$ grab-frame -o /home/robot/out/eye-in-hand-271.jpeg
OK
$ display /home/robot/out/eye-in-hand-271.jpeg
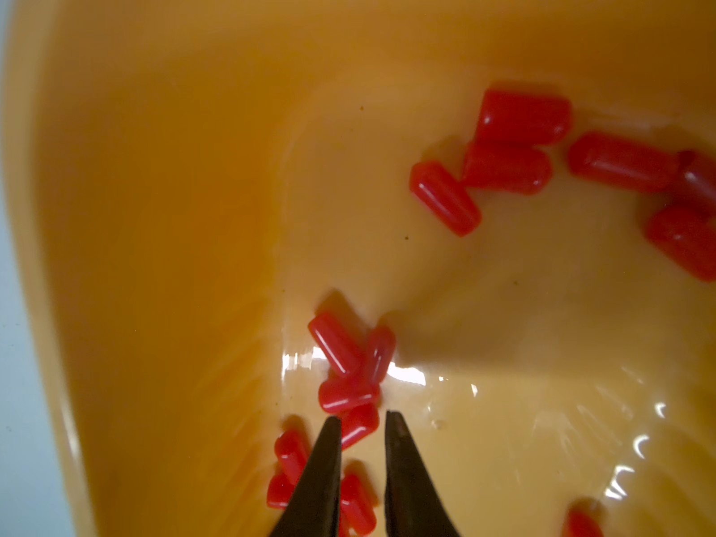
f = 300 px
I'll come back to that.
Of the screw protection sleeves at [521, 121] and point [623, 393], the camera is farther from point [623, 393].
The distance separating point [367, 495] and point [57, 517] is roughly 19.1 centimeters.
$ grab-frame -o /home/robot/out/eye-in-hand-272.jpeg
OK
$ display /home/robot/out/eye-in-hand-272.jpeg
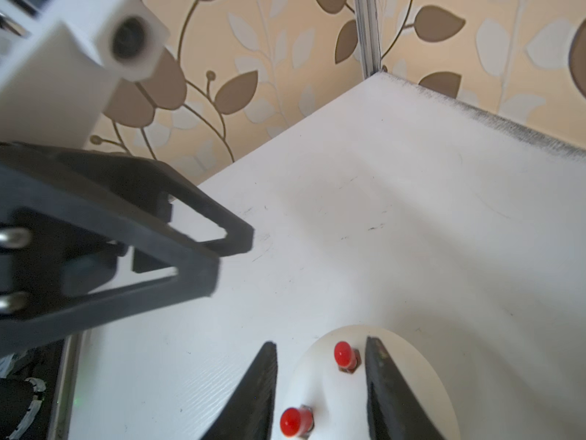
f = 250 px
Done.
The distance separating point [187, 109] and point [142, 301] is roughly 49.5 centimeters.
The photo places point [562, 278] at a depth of 21.9 centimeters.
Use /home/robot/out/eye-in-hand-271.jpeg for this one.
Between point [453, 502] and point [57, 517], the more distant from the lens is point [57, 517].
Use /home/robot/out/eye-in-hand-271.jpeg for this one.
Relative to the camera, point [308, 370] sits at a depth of 11.8 centimeters.
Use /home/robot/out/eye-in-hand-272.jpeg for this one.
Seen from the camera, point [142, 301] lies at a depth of 10.5 centimeters.
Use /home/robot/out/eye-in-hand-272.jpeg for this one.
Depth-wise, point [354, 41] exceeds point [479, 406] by 37.0 centimeters.
